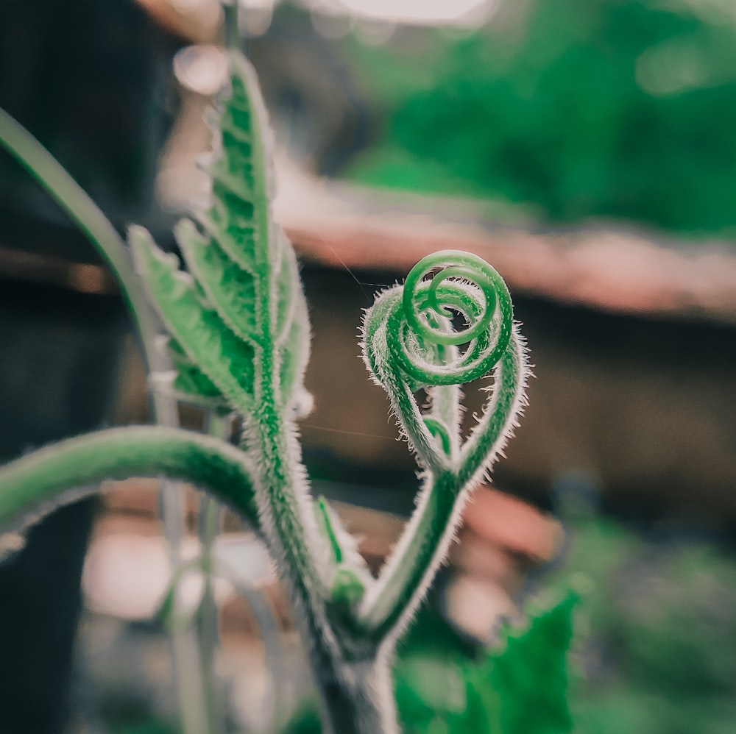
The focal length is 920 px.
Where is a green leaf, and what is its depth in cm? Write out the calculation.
Pixel: (233, 271)
Endpoints: (233, 53), (236, 409)
Apparent span = √((236 - 233)² + (409 - 53)²) = 356 px
Real span ≈ 3.3 cm
Distance = focal length · real span / apparent span = 920 · 3.3 / 356 = 8.5 cm
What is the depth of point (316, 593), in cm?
8.3
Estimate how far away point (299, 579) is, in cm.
8.2
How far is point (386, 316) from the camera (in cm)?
7.8
